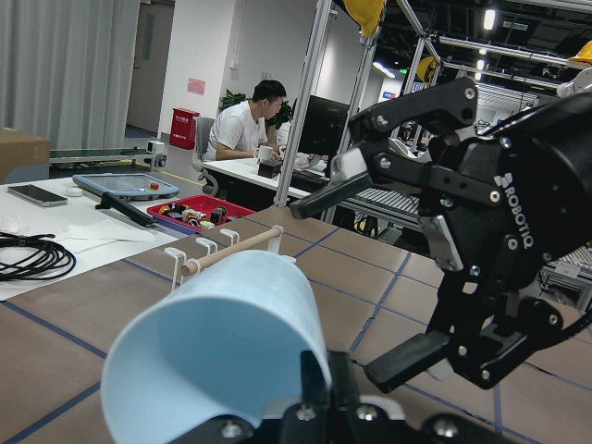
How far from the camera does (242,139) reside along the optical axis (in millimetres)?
2725

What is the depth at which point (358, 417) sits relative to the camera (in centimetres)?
11.2

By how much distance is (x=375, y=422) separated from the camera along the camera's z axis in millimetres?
109

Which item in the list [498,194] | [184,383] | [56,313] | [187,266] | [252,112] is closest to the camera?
[184,383]

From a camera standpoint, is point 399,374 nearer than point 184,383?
No

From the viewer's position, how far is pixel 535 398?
722 mm

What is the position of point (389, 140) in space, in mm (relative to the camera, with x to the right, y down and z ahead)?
(46, -42, 217)

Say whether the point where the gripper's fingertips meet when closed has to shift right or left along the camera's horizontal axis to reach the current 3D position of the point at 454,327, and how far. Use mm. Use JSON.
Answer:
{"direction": "right", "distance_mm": 70}

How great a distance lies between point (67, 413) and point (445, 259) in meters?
0.460

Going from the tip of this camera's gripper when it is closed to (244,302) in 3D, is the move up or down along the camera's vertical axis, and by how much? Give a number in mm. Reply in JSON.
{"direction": "up", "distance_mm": 32}

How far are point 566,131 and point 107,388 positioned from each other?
0.232m

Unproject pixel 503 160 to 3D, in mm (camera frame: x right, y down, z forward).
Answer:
(98, -30, 204)

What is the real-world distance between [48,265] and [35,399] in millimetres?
478

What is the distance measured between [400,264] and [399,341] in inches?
17.40

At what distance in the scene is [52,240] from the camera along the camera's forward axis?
3.356ft

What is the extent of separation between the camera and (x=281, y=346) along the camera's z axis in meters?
0.208

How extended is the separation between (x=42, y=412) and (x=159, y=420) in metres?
0.400

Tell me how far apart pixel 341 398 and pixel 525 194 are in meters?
0.141

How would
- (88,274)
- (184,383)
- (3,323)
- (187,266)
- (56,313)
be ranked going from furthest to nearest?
(88,274), (56,313), (3,323), (187,266), (184,383)

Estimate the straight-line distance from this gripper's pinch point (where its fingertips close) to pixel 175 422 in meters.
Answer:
0.065

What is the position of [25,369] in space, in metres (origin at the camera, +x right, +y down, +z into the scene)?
(-0.331, 0.177, 0.518)

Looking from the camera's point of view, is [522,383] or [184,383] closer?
[184,383]

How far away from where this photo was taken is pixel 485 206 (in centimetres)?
20.5

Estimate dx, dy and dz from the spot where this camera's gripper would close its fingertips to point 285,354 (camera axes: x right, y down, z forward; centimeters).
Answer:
(-1.9, 0.5, 4.3)

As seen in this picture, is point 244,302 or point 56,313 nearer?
point 244,302

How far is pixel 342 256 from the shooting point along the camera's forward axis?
1.161 metres

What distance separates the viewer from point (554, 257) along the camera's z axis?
0.219 m
